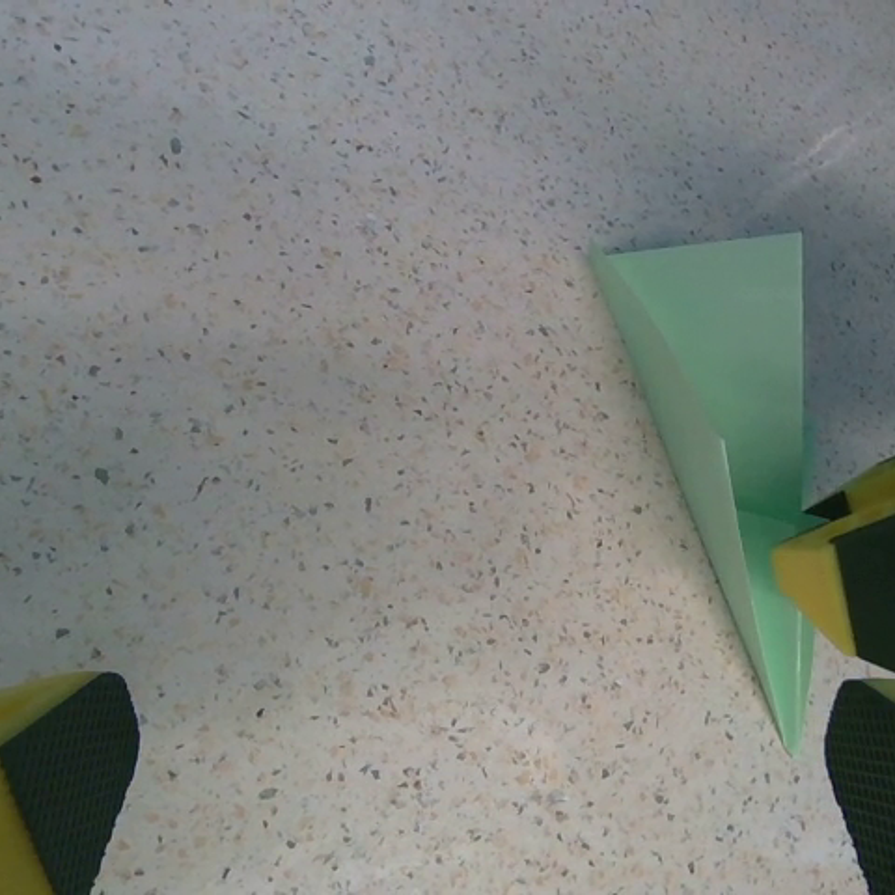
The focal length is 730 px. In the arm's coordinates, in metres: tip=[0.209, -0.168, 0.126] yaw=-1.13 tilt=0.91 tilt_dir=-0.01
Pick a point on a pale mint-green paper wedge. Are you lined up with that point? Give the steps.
Pale mint-green paper wedge: at (731, 411)
Spot straight below the gripper: (263, 698)
Gap right in the picture ≈ 0.182 m
Gap up in the picture ≈ 0.114 m
Picture right, in the arm's axes = (cos(yaw), sin(yaw)) = (cos(-1.13), sin(-1.13)) = (0.427, -0.904)
Picture up, in the arm's axes = (-sin(yaw), cos(yaw)) = (0.904, 0.427)
Move = gap right × picture right + gap up × picture up = 0.182 × (0.427, -0.904) + 0.114 × (0.904, 0.427) = (0.181, -0.116) m
Target = tip + move = (0.209, -0.168) + (0.181, -0.116) = (0.390, -0.284) m
Length of the move = √(0.181² + (-0.116)²) = 0.215 m
Lined up (within 0.02 m)? 0.215 ≥ 0.02, so no
